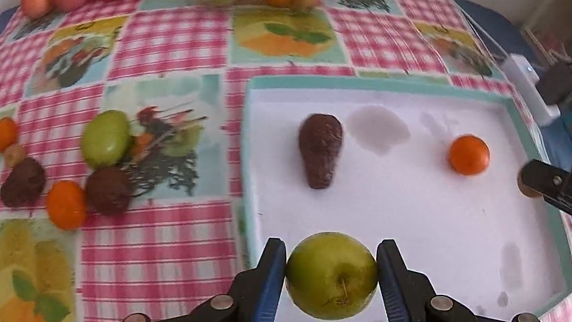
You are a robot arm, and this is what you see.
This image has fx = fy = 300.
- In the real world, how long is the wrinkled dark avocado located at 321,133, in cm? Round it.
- 5 cm.
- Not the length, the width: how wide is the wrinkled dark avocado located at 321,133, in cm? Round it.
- 3 cm.
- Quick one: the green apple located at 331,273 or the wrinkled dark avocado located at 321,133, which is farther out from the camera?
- The wrinkled dark avocado.
